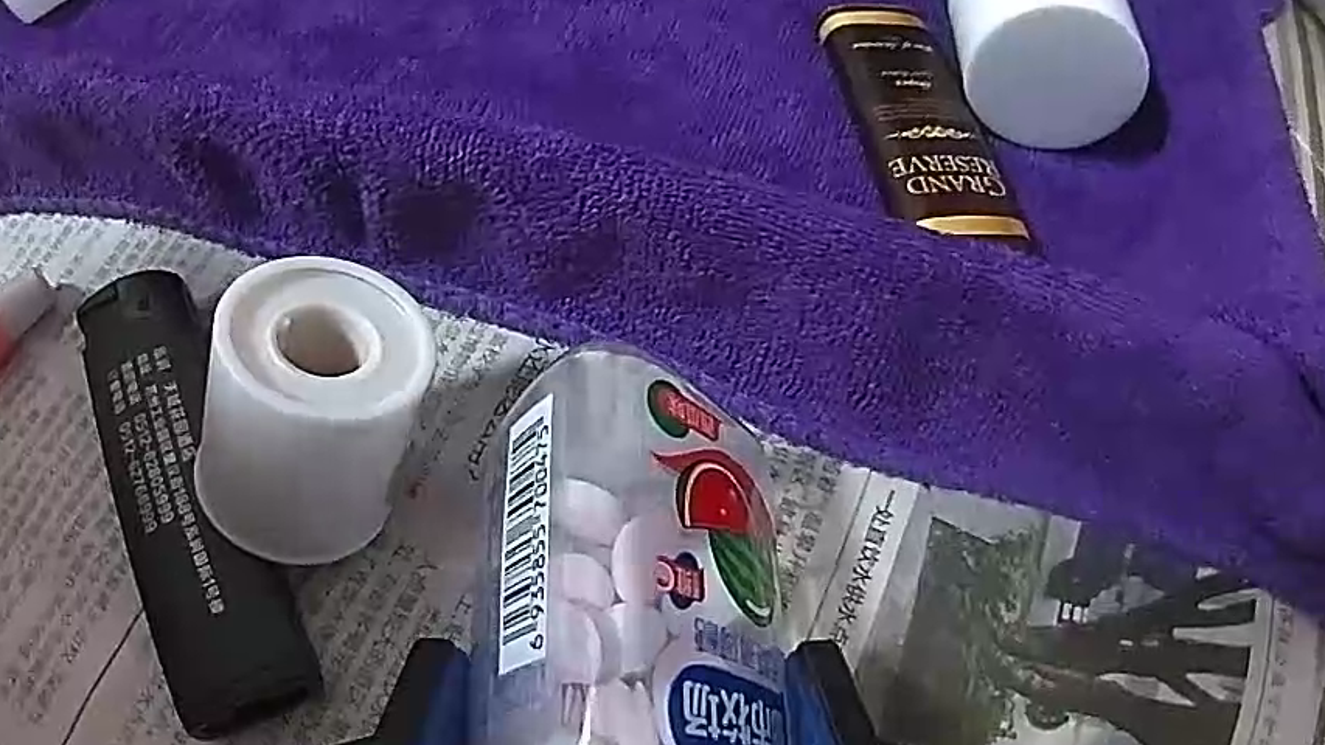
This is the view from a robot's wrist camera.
[request] What's the biggest dimension of the white cylinder at 316,349?
[reply] Around 40 millimetres.
[request] How far is the white cylinder at 316,349 from the purple towel at 507,56?
[reply] Around 89 millimetres.
[request] What's the distance to the purple towel at 507,56 from the camera position?
[reply] Around 177 millimetres.
